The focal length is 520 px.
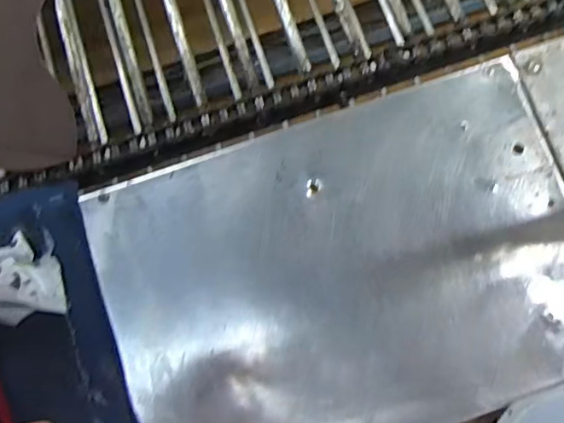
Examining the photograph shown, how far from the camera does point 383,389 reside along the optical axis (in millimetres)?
449

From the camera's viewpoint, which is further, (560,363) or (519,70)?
(519,70)

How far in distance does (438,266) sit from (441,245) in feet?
0.064

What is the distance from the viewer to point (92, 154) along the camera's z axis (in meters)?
0.541

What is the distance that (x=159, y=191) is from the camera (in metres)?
0.510

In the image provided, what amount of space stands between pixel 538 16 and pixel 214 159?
368 mm

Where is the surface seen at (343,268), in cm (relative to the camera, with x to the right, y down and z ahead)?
(5.7, 5.1, 47.2)

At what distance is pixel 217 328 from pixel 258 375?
0.182 ft

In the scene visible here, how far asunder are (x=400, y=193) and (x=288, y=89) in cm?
15.9

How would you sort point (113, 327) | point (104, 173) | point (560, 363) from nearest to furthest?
1. point (560, 363)
2. point (113, 327)
3. point (104, 173)

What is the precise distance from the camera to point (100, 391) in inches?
18.41

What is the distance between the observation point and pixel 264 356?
469mm

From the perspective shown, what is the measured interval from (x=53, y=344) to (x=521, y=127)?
0.471m

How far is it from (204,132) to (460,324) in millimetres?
306

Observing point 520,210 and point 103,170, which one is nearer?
point 520,210

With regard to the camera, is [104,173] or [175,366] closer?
[175,366]

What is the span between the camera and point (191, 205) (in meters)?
0.501

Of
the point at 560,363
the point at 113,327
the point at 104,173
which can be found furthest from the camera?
the point at 104,173

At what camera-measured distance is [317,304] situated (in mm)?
472

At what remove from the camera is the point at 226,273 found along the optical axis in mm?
483

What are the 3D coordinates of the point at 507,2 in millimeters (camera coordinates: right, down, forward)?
(239, -222, 526)

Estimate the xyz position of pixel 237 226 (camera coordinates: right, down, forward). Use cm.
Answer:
(-3.9, 1.3, 49.1)

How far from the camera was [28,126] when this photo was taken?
56.1 centimetres
